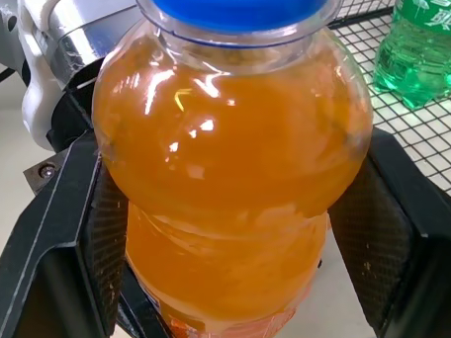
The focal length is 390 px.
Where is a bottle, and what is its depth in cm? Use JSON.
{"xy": [231, 108], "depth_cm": 6.1}
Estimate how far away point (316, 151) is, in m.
0.062
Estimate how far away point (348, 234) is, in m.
0.081
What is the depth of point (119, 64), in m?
0.071
